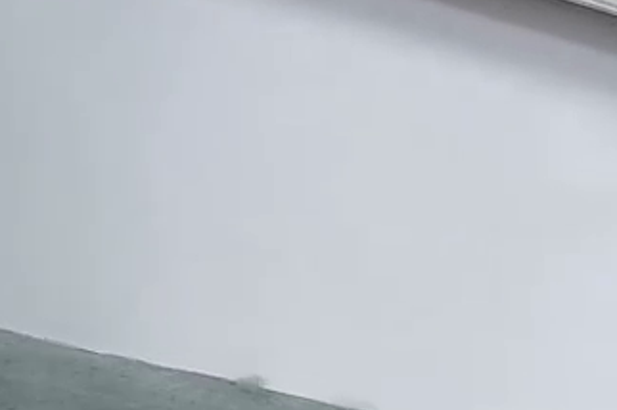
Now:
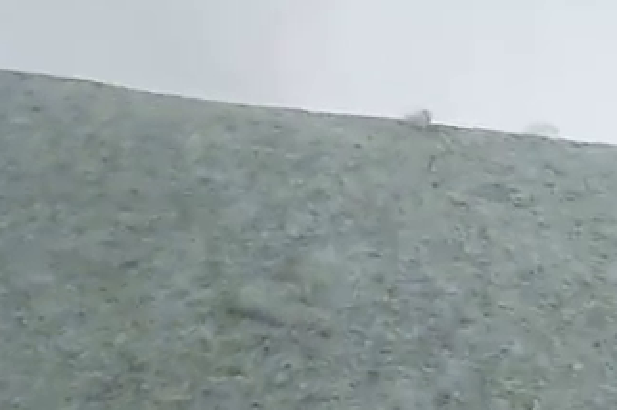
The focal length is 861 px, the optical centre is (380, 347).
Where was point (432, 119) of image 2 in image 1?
[262, 384]
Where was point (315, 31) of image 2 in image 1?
[166, 294]
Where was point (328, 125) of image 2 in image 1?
[166, 379]
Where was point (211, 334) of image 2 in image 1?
out of view
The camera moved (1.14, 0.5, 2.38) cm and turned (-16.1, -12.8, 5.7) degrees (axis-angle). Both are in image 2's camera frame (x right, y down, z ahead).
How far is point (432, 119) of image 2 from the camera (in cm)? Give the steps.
Match in image 1: (262, 384)
Lens distortion: small
With the camera's turn undone = (262, 384) rotated by (16.1, 12.8, -5.7) degrees = (448, 140)
Shift in y = 140 - 119 = 21 px
Pixels from centre = 140 - 347 = -207 px
Depth = (focal length · move down - pixels from centre · move ahead) / shift = (861 · 0.5 - (-207) · 2.38) / 21 = (430.5 - (-492.66)) / 21 = 923.16 / 21 = 44.0 cm
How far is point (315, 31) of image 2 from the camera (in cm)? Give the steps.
Match in image 1: (166, 294)
Lens distortion: small
With the camera's turn undone = (166, 294) rotated by (16.1, 12.8, -5.7) degrees = (341, 58)
Shift in y = 58 - 31 = 27 px
Pixels from centre = 58 - 347 = -289 px
Depth = (focal length · move down - pixels from centre · move ahead) / shift = (861 · 0.5 - (-289) · 2.38) / 27 = (430.5 - (-687.82)) / 27 = 1118.32 / 27 = 41.4 cm
